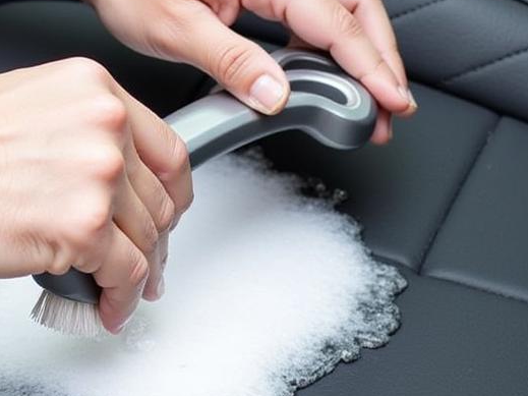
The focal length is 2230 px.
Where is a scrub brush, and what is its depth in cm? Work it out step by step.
Position in the image: (222, 134)
Endpoints: (31, 316), (340, 72)
Size in pixels = sqrt((340 - 31)**2 + (316 - 72)**2) = 394 px
Actual size ~ 21.0 cm
Distance = focal length * actual size / size in pixels = 2230 * 21.0 / 394 = 118.9 cm
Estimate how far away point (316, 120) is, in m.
1.21
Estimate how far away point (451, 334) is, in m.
1.15
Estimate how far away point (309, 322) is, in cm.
114.6
